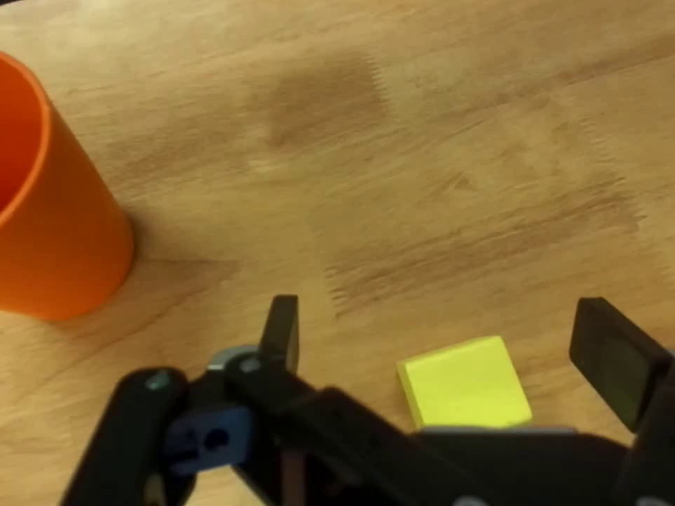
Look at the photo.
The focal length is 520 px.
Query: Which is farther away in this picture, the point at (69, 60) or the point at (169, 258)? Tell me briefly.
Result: the point at (69, 60)
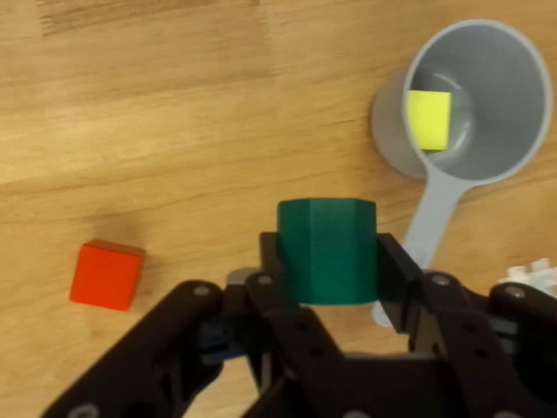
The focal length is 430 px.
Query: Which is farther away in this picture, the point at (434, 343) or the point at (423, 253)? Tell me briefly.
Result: the point at (423, 253)
